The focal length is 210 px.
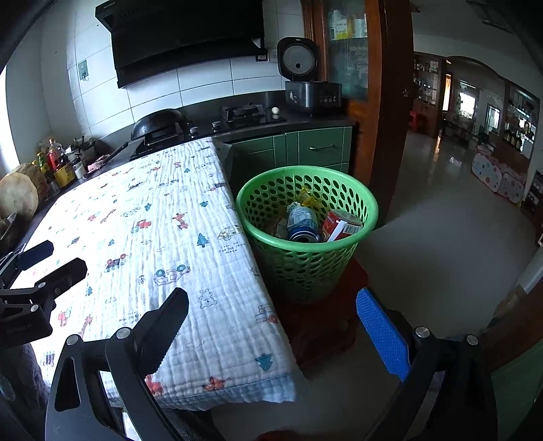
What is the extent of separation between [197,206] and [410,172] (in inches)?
101.56

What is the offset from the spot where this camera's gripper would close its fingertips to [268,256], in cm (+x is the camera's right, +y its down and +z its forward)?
(-0.4, 0.8, 23.1)

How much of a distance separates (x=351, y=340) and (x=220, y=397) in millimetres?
793

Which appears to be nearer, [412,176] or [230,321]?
[230,321]

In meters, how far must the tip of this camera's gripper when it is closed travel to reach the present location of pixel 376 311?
0.066

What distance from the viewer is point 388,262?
1169 mm

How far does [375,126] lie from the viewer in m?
0.848

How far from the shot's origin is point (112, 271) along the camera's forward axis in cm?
25.4

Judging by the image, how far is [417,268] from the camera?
3.633ft

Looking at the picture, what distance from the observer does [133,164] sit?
618 mm

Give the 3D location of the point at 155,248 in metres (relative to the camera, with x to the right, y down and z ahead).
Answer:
(-0.178, 0.026, 0.288)

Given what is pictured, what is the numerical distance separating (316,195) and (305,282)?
0.224 m

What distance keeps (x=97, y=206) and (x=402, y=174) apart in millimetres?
2634

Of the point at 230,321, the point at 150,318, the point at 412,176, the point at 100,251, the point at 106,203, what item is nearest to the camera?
the point at 150,318

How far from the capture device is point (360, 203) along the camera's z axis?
1.334 ft

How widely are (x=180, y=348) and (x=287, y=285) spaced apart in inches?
11.10

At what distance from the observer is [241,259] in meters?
0.262

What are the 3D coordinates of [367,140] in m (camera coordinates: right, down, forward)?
(0.508, -0.477, 0.941)

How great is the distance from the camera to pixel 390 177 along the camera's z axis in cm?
109.8

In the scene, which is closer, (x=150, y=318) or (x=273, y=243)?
(x=150, y=318)

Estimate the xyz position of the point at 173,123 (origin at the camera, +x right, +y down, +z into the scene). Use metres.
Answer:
(-0.479, -0.528, 0.849)

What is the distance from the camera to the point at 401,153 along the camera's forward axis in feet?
3.313

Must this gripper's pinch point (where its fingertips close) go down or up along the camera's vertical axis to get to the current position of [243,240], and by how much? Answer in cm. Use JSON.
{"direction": "up", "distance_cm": 2.4}

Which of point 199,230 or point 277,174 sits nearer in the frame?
point 199,230

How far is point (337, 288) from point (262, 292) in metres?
0.350

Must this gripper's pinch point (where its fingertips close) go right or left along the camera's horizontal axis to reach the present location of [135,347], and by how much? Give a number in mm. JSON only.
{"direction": "left", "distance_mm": 51}

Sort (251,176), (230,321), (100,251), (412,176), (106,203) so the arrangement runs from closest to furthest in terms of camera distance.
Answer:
(230,321)
(100,251)
(106,203)
(251,176)
(412,176)
